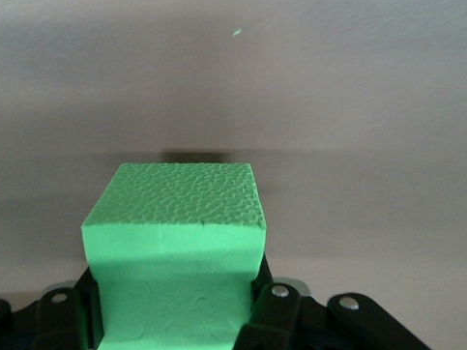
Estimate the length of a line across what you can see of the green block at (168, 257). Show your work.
Real size ~ 5.6 cm
Edges: (86, 257), (261, 257)
Size in pixels = 261 - 86 = 175 px
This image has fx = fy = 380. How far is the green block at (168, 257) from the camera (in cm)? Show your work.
Depth = focal length * real size / size in pixels = 380 * 5.6 / 175 = 12.2 cm
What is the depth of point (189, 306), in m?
0.12
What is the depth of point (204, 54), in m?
0.18
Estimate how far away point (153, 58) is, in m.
0.18
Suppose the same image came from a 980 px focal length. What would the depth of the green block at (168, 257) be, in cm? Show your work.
Depth = focal length * real size / size in pixels = 980 * 5.6 / 175 = 31.4 cm
